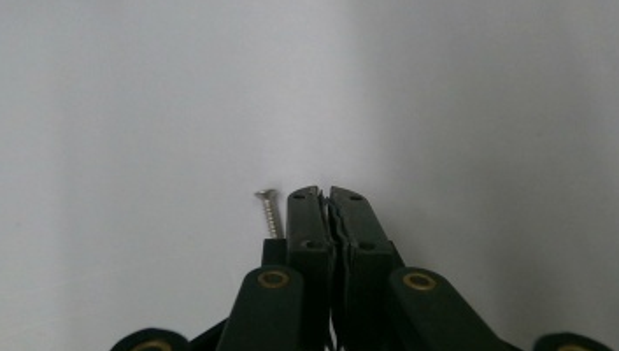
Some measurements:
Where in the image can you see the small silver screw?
(267, 211)
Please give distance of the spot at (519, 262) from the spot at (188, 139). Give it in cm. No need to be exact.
Roughly 11 centimeters in a straight line.
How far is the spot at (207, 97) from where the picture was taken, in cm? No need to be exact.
About 13 centimeters.
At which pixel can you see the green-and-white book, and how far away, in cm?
I can't spot any green-and-white book.
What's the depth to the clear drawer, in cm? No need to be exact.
I'd need a view that shows the clear drawer, and this one doesn't.
